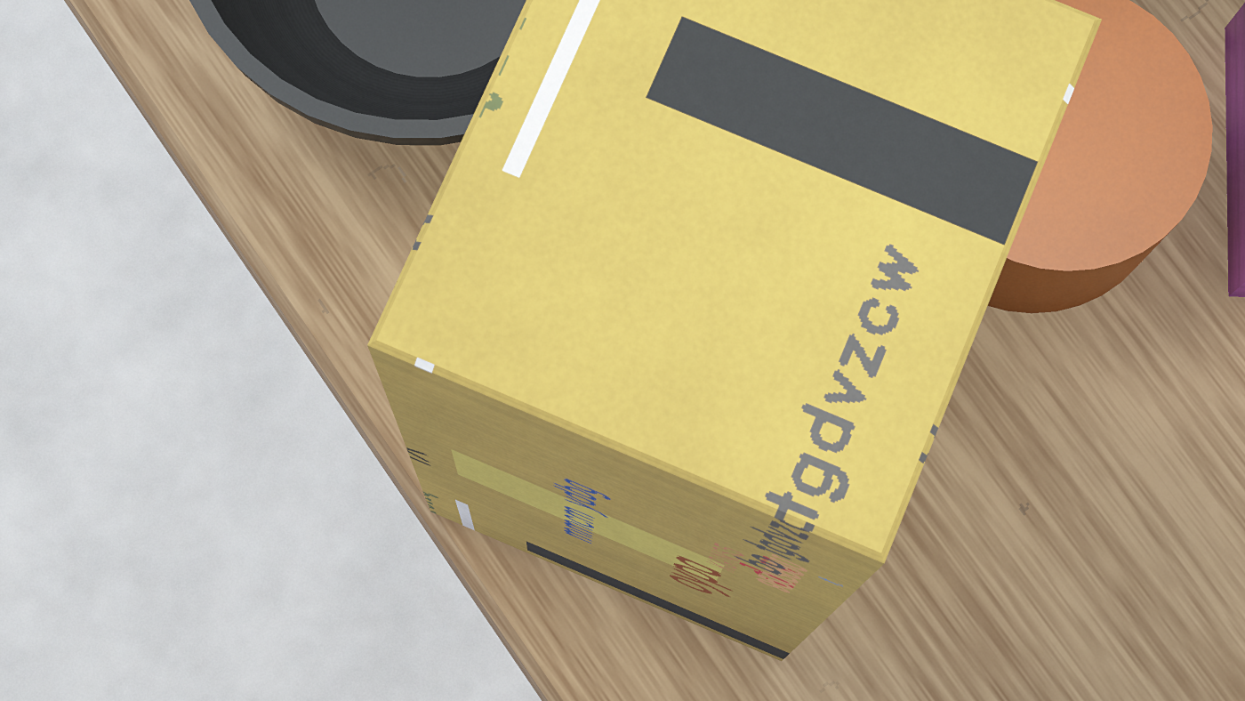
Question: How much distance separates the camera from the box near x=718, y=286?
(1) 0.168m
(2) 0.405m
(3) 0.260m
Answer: (3) 0.260m

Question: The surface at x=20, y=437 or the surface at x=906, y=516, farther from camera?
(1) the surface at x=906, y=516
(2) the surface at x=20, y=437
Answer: (2) the surface at x=20, y=437

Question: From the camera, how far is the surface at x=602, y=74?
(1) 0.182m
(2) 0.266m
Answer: (2) 0.266m

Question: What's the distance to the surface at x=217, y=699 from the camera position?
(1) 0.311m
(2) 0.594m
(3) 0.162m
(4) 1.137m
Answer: (4) 1.137m

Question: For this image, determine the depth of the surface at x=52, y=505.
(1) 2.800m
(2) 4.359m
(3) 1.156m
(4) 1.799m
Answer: (3) 1.156m

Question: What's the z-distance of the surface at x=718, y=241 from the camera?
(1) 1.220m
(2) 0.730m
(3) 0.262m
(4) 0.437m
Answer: (3) 0.262m

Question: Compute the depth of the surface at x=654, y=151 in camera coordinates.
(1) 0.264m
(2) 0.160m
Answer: (1) 0.264m

